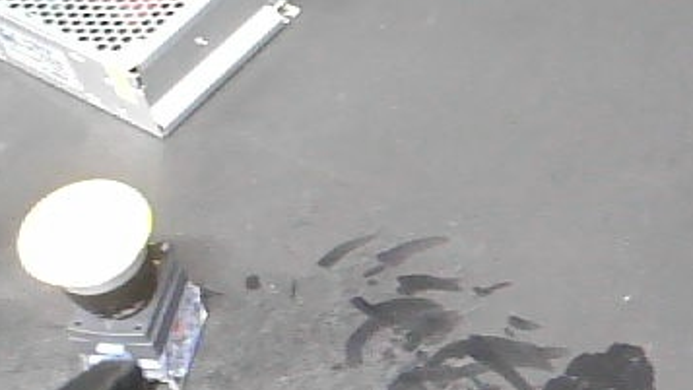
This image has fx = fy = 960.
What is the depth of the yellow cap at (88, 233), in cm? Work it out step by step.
Physical size ≈ 3.9 cm
Edges: (28, 214), (143, 252)
Size in the image = √((143 - 28)² + (252 - 214)²) = 121 px
Distance from the camera = focal length · physical size / size in the image = 960 · 3.9 / 121 = 30.9 cm
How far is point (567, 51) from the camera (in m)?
0.443
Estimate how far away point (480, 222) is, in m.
0.383
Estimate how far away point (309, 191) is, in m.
0.399
